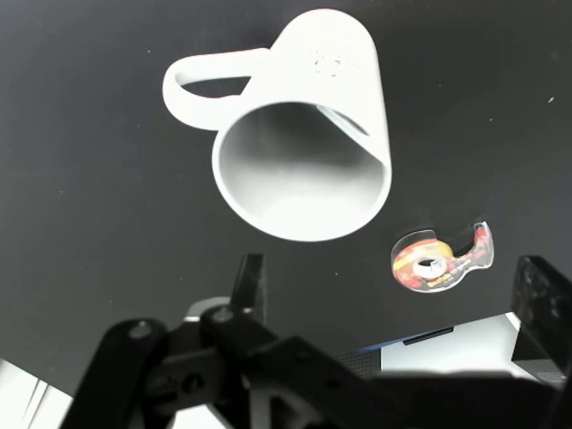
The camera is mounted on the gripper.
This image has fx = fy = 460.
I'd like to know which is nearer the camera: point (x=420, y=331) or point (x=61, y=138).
point (x=61, y=138)
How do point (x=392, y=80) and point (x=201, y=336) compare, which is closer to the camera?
point (x=201, y=336)
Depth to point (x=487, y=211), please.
37.8 centimeters
